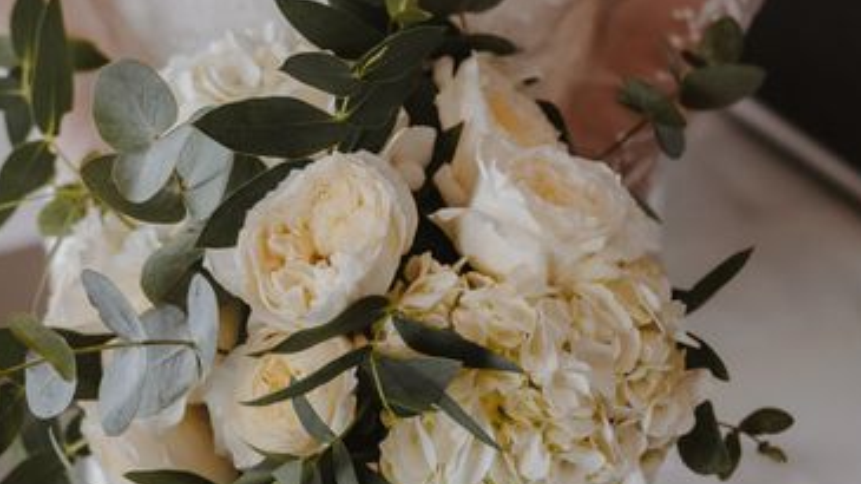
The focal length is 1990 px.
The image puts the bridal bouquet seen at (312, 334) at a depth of 0.829 metres.
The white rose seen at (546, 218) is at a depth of 0.833 metres.
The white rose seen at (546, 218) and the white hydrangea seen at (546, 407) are 0.079 metres apart.
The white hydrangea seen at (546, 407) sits 0.825 metres from the camera.
